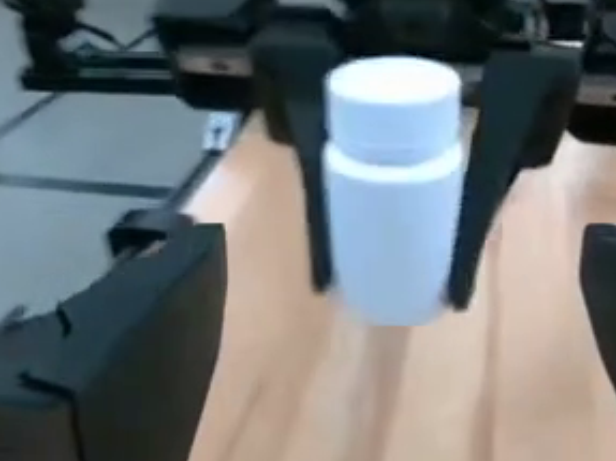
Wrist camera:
Determine the length of the bottle.
[A] 77 millimetres
[B] 42 millimetres
=> [A]
Give me the width of the bottle, please.
[A] 120 millimetres
[B] 66 millimetres
[C] 37 millimetres
=> [C]
What does the round white cap measure across?
[A] 35 millimetres
[B] 18 millimetres
=> [A]
How far into the scene is the bottle, counting from the camera?
[A] 291 millimetres
[B] 178 millimetres
=> [B]
